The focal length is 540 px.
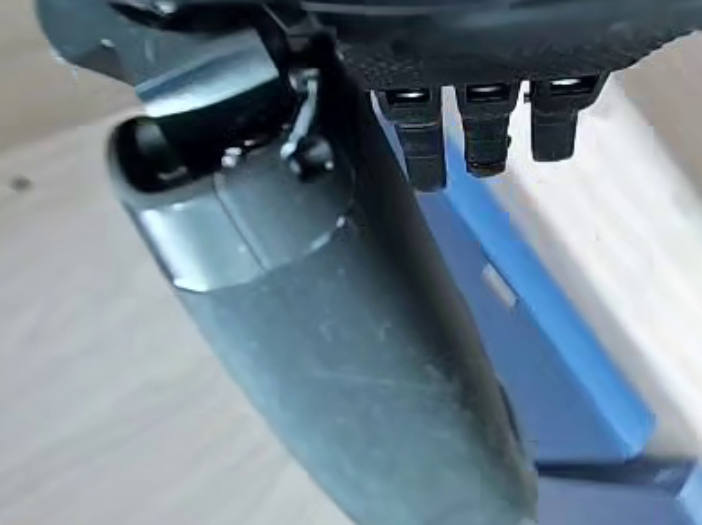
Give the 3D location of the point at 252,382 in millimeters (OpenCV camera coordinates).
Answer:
(-12, 15, 74)

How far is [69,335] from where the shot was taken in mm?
394

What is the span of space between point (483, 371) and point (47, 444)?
371 mm

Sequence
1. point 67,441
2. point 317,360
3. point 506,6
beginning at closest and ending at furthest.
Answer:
point 506,6, point 317,360, point 67,441

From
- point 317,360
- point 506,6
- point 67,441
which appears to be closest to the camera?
point 506,6

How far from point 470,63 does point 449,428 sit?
4.9 centimetres

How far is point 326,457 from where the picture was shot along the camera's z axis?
79 millimetres

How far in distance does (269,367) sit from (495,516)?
45 millimetres

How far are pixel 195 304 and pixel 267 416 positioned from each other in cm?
1.9

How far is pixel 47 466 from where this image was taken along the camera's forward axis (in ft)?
1.219

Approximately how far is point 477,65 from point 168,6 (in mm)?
33

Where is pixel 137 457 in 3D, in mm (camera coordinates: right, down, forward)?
(-137, 127, 388)

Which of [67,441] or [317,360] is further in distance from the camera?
[67,441]

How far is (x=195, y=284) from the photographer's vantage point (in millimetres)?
69

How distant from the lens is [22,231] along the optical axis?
400mm

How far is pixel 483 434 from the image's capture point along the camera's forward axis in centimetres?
8.1

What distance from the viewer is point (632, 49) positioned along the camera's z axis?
2.22 inches

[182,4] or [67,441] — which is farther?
[67,441]

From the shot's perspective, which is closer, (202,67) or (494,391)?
(202,67)

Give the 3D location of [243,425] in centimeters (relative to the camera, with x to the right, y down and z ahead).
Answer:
(-7.6, 11.7, 41.9)

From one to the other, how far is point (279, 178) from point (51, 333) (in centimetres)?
38.3

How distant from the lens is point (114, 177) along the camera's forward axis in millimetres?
66

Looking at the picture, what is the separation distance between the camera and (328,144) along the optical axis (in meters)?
0.061
